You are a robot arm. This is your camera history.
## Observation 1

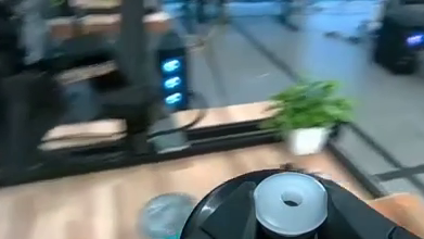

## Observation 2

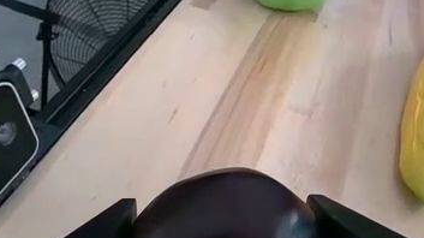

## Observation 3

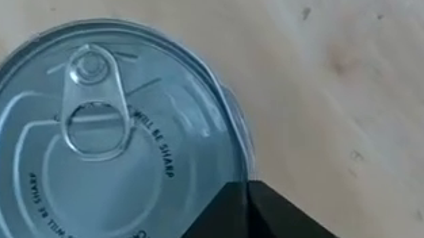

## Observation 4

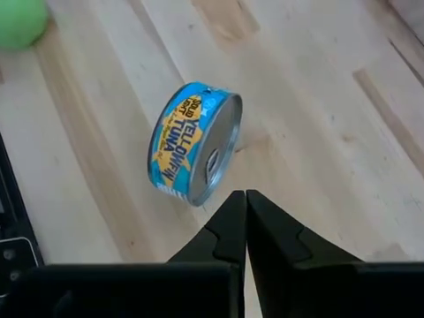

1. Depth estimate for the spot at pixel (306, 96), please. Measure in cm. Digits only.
25
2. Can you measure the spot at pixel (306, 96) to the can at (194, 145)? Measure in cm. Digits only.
13
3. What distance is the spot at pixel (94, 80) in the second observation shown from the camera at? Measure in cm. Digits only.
23
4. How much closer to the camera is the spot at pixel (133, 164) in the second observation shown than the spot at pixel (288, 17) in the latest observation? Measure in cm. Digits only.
7
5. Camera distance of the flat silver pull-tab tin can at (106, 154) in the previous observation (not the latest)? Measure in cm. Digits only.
13
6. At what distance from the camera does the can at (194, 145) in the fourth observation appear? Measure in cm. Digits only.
17
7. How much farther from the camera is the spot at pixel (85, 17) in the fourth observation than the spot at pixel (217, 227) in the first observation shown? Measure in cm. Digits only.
23
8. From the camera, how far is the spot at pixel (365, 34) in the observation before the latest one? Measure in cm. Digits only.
14
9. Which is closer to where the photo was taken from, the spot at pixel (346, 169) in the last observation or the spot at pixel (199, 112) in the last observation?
spot at pixel (199, 112) in the last observation
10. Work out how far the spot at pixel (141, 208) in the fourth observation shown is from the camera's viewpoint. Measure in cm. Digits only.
25
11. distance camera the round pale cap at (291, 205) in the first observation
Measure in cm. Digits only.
9
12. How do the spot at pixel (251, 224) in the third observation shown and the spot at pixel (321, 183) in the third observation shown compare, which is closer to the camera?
spot at pixel (251, 224) in the third observation shown
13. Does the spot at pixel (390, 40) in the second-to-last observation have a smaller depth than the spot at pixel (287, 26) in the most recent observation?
yes
